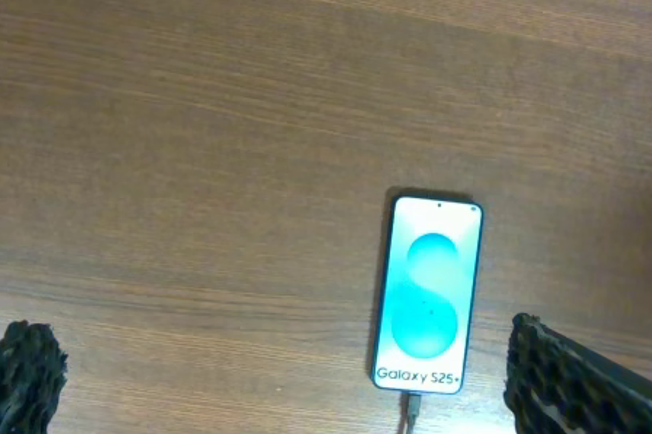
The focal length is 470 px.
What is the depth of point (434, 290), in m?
0.382
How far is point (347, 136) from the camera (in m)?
0.385
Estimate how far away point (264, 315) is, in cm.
38.1
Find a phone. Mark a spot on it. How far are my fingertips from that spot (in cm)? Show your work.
Where the fingertips would meet: at (282, 349), depth ≈ 9.5 cm
Phone: at (434, 226), depth ≈ 38.2 cm
Ahead = object depth − fingertip depth = 38.2 − 9.5 = 28.7 cm
Right of the fingertips ≈ 11.9 cm
Down from the fingertips ≈ 0.2 cm
Straight-line distance = √(ahead² + right² + down²) = √(28.7² + 11.9² + 0.2²) = 31.1 cm
